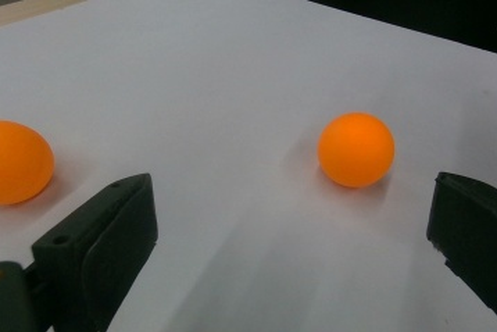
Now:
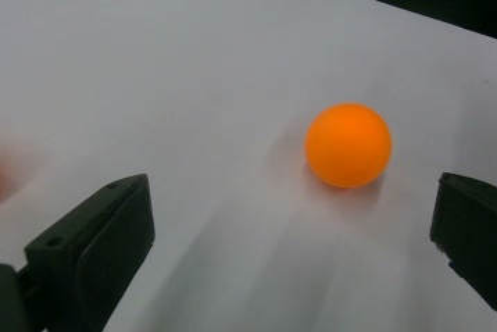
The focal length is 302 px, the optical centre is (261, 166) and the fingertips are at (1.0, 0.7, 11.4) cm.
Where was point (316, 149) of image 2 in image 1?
[328, 153]
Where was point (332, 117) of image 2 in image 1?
[341, 124]
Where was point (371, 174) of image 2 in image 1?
[377, 175]
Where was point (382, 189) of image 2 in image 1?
[388, 189]
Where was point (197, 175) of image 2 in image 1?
[222, 179]
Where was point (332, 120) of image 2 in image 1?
[341, 127]
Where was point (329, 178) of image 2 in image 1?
[340, 179]
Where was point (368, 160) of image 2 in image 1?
[374, 162]
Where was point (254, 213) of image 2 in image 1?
[274, 211]
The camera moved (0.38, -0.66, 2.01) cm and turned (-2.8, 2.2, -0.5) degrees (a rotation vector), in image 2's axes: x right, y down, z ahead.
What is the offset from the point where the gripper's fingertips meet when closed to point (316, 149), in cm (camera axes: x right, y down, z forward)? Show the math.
Same point in image 1: (328, 153)
Lens distortion: small
Corrected for the turn = (328, 153) rotated by (2.8, -2.2, 0.5) degrees = (316, 139)
Shift in y = 139 - 149 = -10 px
Pixels from centre = 139 - 166 = -27 px
Depth = (focal length · move down - pixels from centre · move ahead) / shift = (302 · (-0.66) - (-27) · 2.01) / (-10) = (-199.32 - (-54.27)) / (-10) = -145.05 / (-10) = 14.5 cm
Right of the camera = (x - centre x) · depth / focal length = (316 - 261) · 14.5 / 302 = 2.6 cm
Down from the camera = (y - centre y) · depth / focal length = (149 - 166) · 14.5 / 302 = -0.8 cm
Offset = (right, down, depth) - fingertips = (2.6, -0.8, 14.5) - (1.0, 0.7, 11.4) = (1.6, -1.5, 3.1) cm
Would the fingertips close on that exact spot? no
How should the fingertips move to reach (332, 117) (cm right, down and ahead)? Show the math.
Same point in image 1: (341, 124)
Lens distortion: small
Corrected for the turn = (341, 124) rotated by (2.8, -2.2, 0.5) degrees = (330, 110)
Shift in y = 110 - 117 = -7 px, too small to triangulate
Depth by eye ≈ 13.4 cm
Right of the camera = (x - centre x) · depth / focal length = (332 - 261) · 13.4 / 302 = 3.2 cm
Down from the camera = (y - centre y) · depth / focal length = (117 - 166) · 13.4 / 302 = -2.2 cm
Offset = (right, down, depth) - fingertips = (3.2, -2.2, 13.4) - (1.0, 0.7, 11.4) = (2.2, -2.9, 2.0) cm
Would the fingertips close on that exact spot? no
